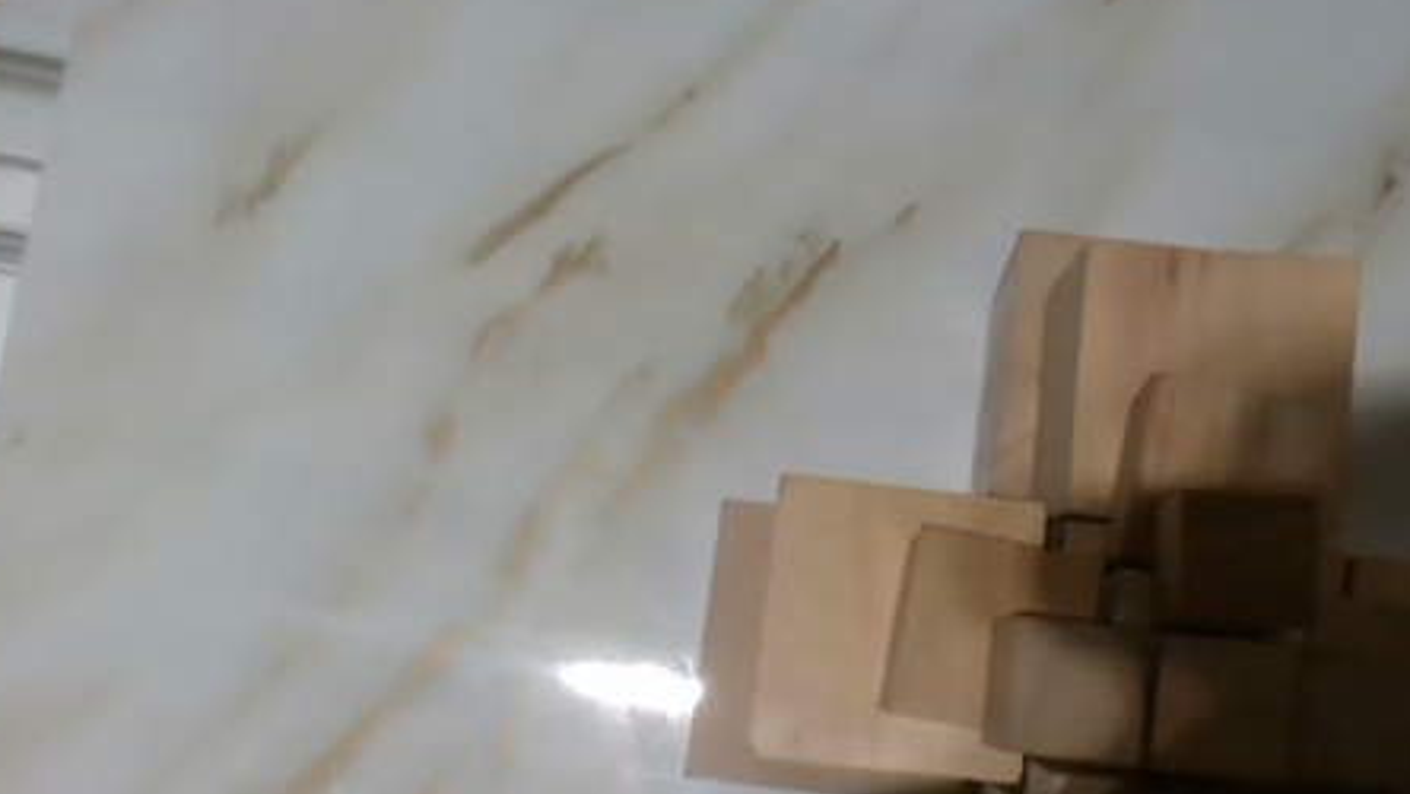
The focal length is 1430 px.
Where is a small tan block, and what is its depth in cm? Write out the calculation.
Pixel: (1065, 706)
Opposite edges: (1061, 755), (1073, 623)
Size in pixels = √((1073 − 1061)² + (755 − 623)²) = 133 px
True size ≈ 1.9 cm
Depth = focal length × true size ÷ size in pixels = 1430 × 1.9 ÷ 133 = 20.4 cm
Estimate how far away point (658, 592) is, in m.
0.36
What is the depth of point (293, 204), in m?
0.36
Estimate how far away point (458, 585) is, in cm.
35.4
